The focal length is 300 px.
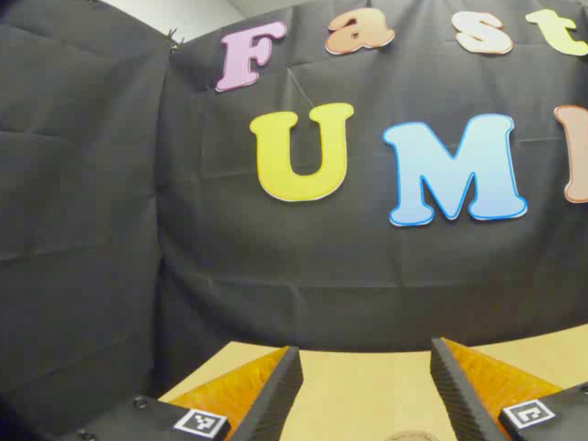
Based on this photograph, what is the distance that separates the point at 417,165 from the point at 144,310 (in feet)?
3.704

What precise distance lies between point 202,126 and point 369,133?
0.659 metres

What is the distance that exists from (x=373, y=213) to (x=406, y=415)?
64.7 cm

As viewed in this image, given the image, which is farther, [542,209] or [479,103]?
[479,103]

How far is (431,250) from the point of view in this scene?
2.506ft

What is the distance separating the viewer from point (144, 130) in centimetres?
104.8

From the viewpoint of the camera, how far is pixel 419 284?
0.773m

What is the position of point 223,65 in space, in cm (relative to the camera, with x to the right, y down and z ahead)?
(-35.6, -76.2, 108.0)

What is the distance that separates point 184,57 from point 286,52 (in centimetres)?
57.6

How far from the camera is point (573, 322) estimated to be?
1.807ft

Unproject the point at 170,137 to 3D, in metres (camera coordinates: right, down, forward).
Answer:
(-0.544, -0.382, 1.102)

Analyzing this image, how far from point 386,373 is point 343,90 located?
1020mm

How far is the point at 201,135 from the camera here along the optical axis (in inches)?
41.82

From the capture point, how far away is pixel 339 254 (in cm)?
88.4

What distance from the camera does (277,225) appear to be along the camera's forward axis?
3.139ft

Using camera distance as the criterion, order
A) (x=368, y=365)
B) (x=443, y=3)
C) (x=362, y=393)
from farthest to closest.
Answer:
1. (x=443, y=3)
2. (x=368, y=365)
3. (x=362, y=393)

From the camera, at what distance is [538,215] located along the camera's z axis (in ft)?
2.019

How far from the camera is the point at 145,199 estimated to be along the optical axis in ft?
3.443

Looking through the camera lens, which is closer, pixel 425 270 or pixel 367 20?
pixel 425 270

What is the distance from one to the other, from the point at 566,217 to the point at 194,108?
4.774 ft

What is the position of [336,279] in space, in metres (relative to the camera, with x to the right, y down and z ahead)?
(0.129, 0.212, 0.880)

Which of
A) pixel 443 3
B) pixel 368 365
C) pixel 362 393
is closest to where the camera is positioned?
pixel 362 393

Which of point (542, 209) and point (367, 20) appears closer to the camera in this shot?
point (542, 209)
